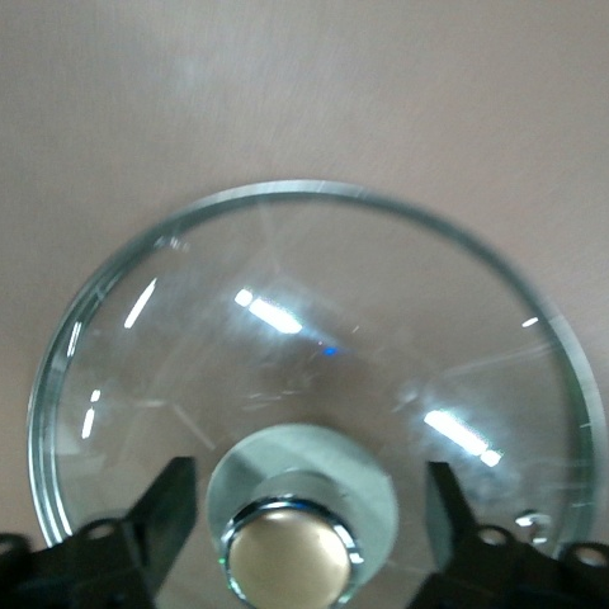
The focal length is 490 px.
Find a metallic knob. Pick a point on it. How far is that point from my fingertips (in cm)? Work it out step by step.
Where the fingertips would meet: pixel (310, 495), depth ≈ 16.4 cm
Metallic knob: pixel (288, 557), depth ≈ 15.1 cm
Ahead = object depth − fingertip depth = 15.1 − 16.4 = -1.3 cm
Right of the fingertips ≈ -0.6 cm
Down from the fingertips ≈ 1.4 cm
Straight-line distance = √(ahead² + right² + down²) = √((-1.3)² + (-0.6)² + 1.4²) = 2.0 cm
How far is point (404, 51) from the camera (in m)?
0.186
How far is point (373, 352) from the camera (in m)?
0.205
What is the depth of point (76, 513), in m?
0.223
